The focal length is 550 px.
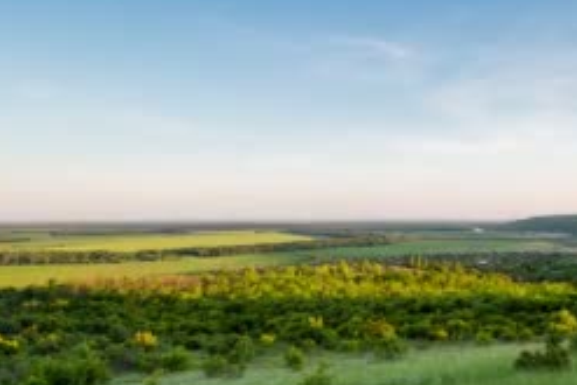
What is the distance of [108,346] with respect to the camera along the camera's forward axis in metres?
40.0

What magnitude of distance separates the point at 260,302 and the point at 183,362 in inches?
1062

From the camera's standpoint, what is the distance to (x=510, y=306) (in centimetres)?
4774

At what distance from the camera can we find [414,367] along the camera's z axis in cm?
1633

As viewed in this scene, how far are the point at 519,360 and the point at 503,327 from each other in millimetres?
28135

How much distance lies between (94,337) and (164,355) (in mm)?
13041

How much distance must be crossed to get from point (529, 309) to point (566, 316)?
25.9 ft

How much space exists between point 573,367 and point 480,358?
6502 millimetres

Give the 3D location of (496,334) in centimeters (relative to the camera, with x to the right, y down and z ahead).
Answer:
(1453, 1006, 3568)

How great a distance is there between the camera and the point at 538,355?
1141cm

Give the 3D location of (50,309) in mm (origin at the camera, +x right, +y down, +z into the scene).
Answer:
(-22903, 12302, 60459)

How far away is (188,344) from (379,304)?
20.9 m

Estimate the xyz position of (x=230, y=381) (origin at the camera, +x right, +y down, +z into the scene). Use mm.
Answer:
(-2046, 7735, 22521)

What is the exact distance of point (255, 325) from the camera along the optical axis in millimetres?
46225

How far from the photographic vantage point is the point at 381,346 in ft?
102

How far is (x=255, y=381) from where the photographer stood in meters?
20.6

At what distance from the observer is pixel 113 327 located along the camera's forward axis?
47.9 meters

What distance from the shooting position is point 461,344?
3302 centimetres
